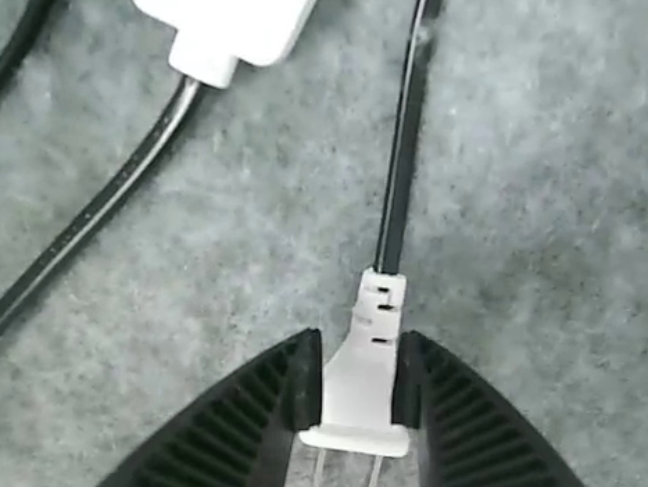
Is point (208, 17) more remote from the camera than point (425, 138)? No
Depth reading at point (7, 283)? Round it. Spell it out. Fourteen centimetres
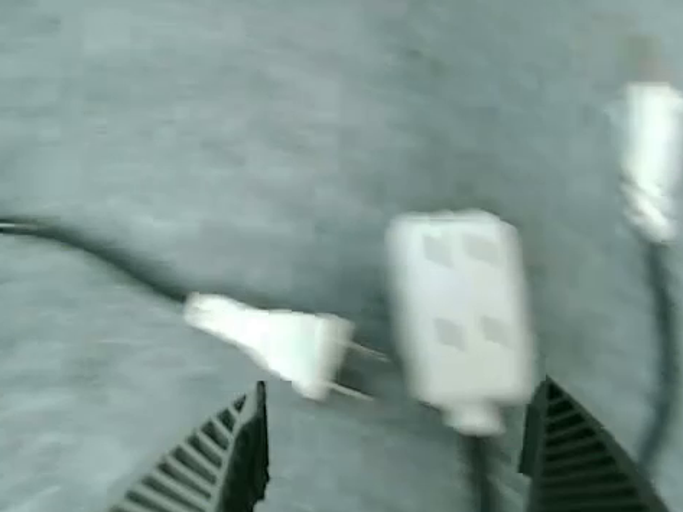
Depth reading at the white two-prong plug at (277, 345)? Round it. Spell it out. Seventeen centimetres
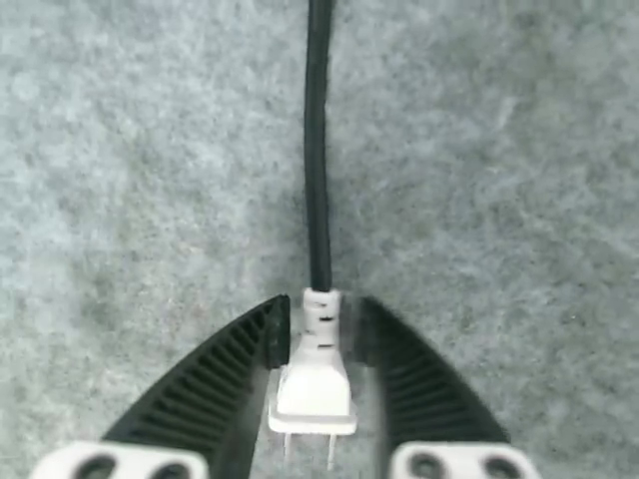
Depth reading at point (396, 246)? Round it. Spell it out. Thirteen centimetres
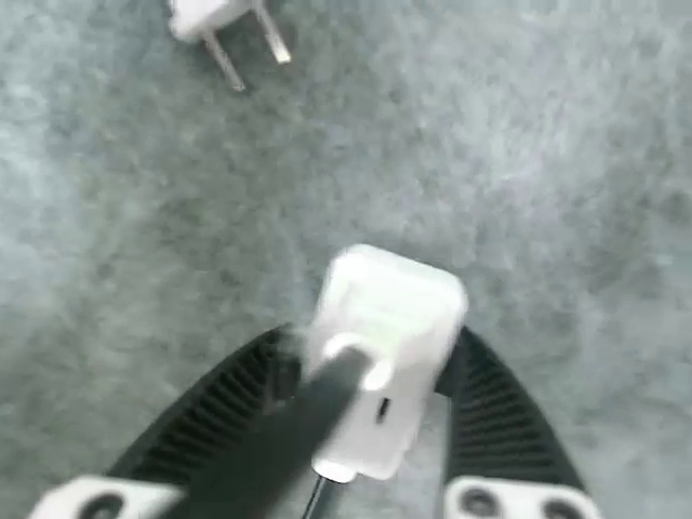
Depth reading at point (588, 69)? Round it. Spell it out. Twelve centimetres
